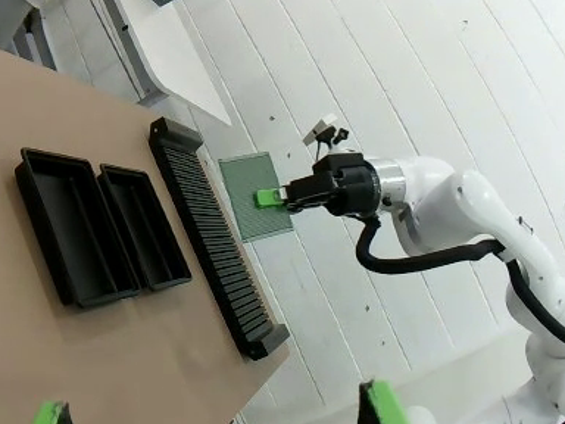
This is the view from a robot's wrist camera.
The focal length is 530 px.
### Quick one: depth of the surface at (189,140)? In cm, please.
106.2 cm.

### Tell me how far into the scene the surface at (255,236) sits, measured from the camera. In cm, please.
70.0 cm.

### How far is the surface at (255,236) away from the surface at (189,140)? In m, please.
0.432 m.

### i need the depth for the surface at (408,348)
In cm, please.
201.5 cm.

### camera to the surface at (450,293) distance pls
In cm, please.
199.9 cm.

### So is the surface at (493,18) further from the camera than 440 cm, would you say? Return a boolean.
False

